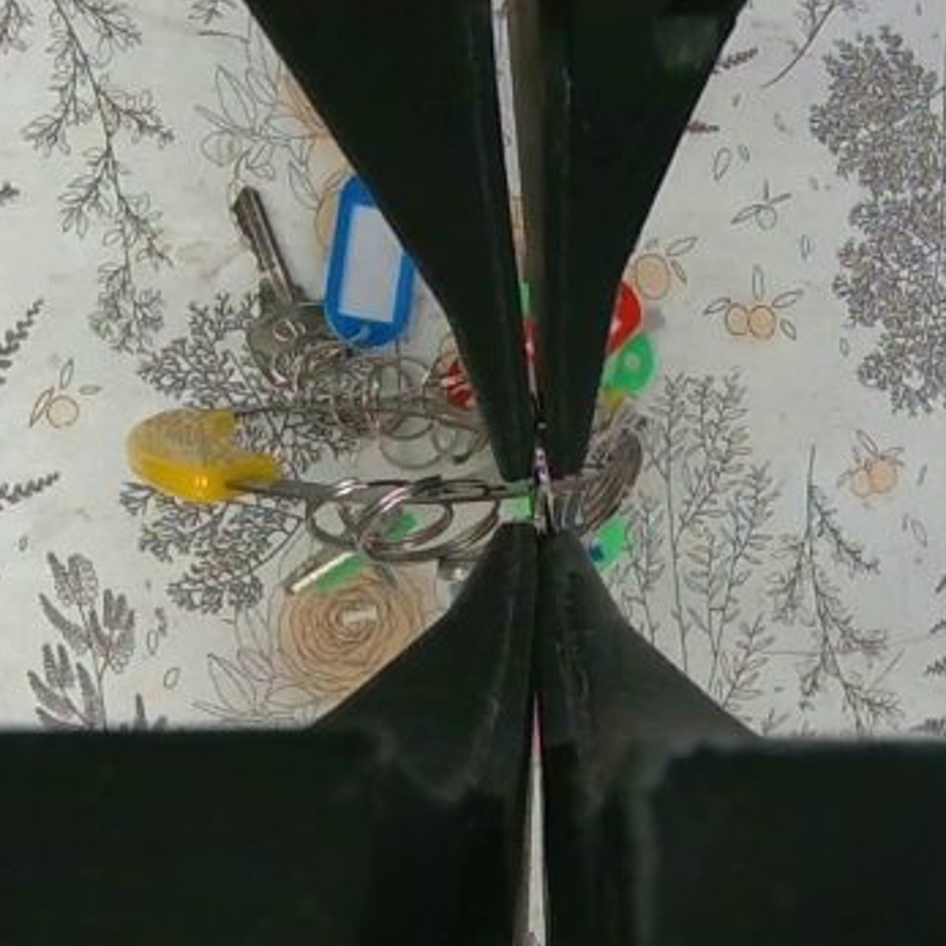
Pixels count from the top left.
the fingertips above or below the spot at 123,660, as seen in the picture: above
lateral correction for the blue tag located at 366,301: left
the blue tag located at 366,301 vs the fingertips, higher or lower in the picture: higher
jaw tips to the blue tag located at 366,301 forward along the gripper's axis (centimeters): 12.0
